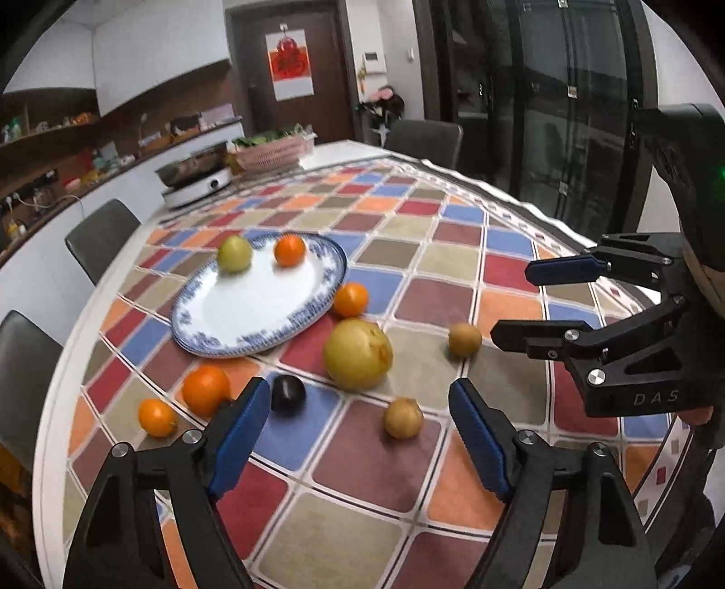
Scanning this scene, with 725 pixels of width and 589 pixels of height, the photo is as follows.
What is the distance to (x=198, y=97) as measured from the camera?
1390mm

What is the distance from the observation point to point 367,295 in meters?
0.255

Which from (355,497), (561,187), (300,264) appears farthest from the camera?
(561,187)

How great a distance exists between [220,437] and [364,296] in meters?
0.191

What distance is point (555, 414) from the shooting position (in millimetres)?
158

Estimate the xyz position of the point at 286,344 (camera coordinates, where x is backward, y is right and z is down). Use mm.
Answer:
(-245, -66, 33)

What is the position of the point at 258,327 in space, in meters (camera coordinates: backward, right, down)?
(-0.257, -0.097, 0.019)

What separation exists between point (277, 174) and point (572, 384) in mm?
870

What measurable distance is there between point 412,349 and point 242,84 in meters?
2.433

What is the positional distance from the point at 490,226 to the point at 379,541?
0.405 metres

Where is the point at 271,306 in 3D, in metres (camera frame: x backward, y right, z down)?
(-0.283, -0.092, -0.002)

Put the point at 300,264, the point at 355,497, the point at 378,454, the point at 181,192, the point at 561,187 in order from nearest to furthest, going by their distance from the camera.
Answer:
the point at 355,497 → the point at 378,454 → the point at 300,264 → the point at 181,192 → the point at 561,187

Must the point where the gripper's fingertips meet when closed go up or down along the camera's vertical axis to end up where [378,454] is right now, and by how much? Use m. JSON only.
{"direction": "down", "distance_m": 0.060}

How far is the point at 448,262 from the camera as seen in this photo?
313mm

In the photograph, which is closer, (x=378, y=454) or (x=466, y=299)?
(x=378, y=454)

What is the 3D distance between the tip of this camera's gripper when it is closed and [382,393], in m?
0.075

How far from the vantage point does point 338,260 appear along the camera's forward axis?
0.312 meters

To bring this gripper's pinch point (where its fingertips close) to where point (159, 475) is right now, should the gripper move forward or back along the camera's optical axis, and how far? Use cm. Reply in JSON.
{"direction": "back", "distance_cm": 7.6}

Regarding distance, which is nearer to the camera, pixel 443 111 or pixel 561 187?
pixel 561 187

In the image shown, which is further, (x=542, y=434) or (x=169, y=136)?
(x=169, y=136)

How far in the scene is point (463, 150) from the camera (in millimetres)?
1763

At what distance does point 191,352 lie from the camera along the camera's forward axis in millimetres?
231

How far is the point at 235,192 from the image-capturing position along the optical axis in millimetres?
680

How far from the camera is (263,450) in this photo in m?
0.170

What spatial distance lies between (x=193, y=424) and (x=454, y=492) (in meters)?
0.202

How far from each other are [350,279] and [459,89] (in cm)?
261.0

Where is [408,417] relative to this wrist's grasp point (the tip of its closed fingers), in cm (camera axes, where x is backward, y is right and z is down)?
(-2.8, 3.0, 3.2)
